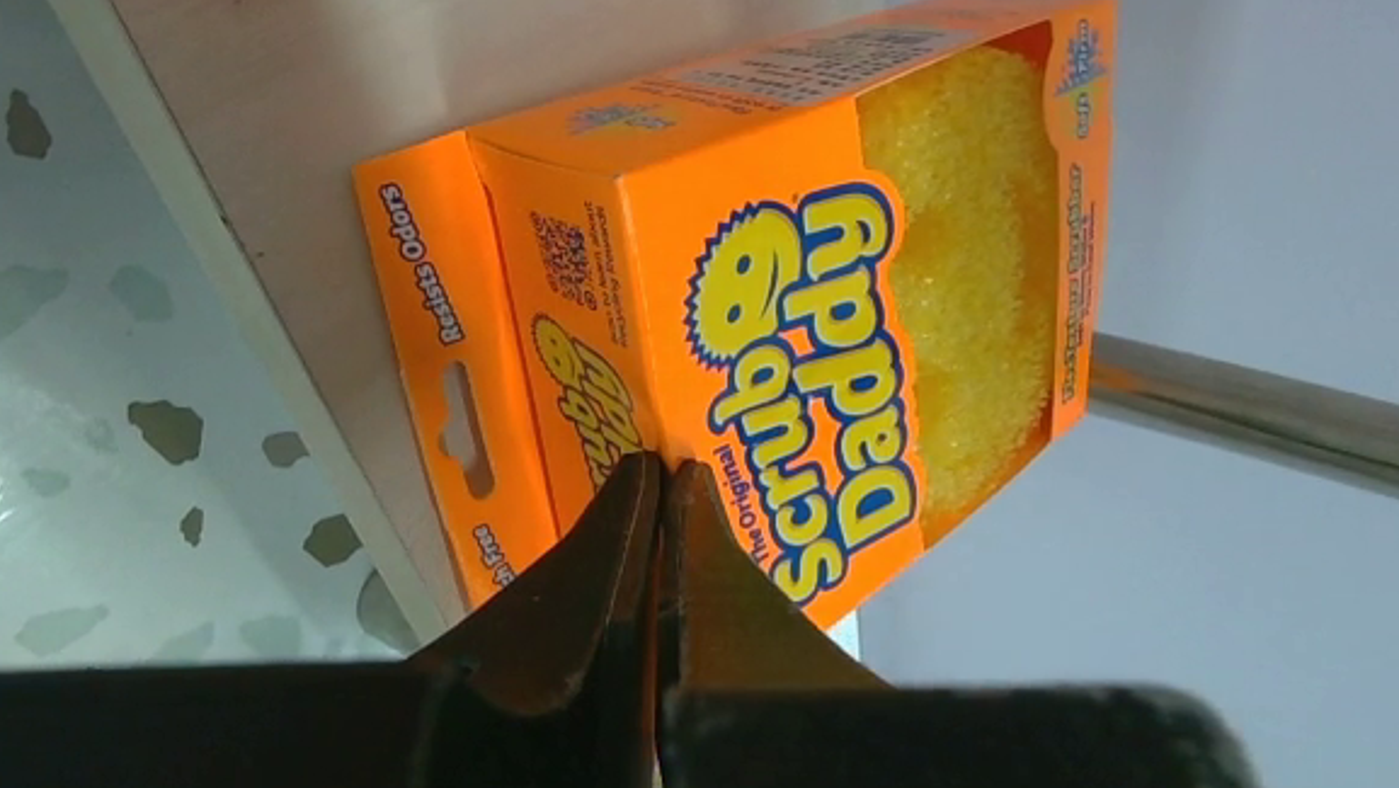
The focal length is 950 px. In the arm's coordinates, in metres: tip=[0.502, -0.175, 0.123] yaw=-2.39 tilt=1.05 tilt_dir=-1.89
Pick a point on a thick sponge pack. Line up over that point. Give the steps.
Thick sponge pack: pixel (956, 132)
Spot straight below the gripper: (545, 439)
Error right in the image: about 0.061 m
Error up in the image: about 0.047 m
Image right, in the arm's axes = (cos(yaw), sin(yaw)) = (cos(-2.39), sin(-2.39)) = (-0.731, -0.683)
Image up, in the arm's axes = (-sin(yaw), cos(yaw)) = (0.683, -0.731)
Move = error right * image right + error up * image up = 0.061 * (-0.731, -0.683) + 0.047 * (0.683, -0.731) = (-0.012, -0.076) m
New position = tip + move = (0.502, -0.175) + (-0.012, -0.076) = (0.490, -0.251) m
Distance to move = sqrt((-0.012)^2 + (-0.076)^2) = 0.077 m
Lined up before the move (within 0.02 m)? 0.077 >= 0.02, so no
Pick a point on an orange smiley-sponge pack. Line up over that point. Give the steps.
Orange smiley-sponge pack: pixel (801, 260)
Spot straight below the gripper: (545, 439)
Error right in the image: about 0.024 m
Error up in the image: about 0.032 m
Image right, in the arm's axes = (cos(yaw), sin(yaw)) = (cos(-2.39), sin(-2.39)) = (-0.731, -0.683)
Image up, in the arm's axes = (-sin(yaw), cos(yaw)) = (0.683, -0.731)
Move = error right * image right + error up * image up = 0.024 * (-0.731, -0.683) + 0.032 * (0.683, -0.731) = (0.004, -0.040) m
New position = tip + move = (0.502, -0.175) + (0.004, -0.040) = (0.506, -0.215) m
Distance to move = sqrt(0.004^2 + (-0.040)^2) = 0.040 m
Lined up before the move (within 0.02 m)? 0.040 >= 0.02, so no
